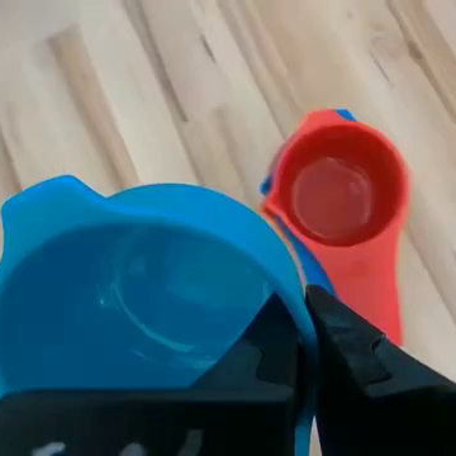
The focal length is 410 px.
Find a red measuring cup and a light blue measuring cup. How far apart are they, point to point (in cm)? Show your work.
Red measuring cup: pixel (340, 183), depth ≈ 27.4 cm
Light blue measuring cup: pixel (141, 272), depth ≈ 12.4 cm
Offset across the image ≈ 9.9 cm
Depth offset = 27.4 - 12.4 = 15.0 cm
Straight-line distance = sqrt(offset across the image^2 + depth offset^2) = sqrt(9.9^2 + 15.0^2) = 18.0 cm
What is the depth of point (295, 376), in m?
0.063
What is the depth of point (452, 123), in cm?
29.1
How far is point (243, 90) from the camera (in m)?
0.315
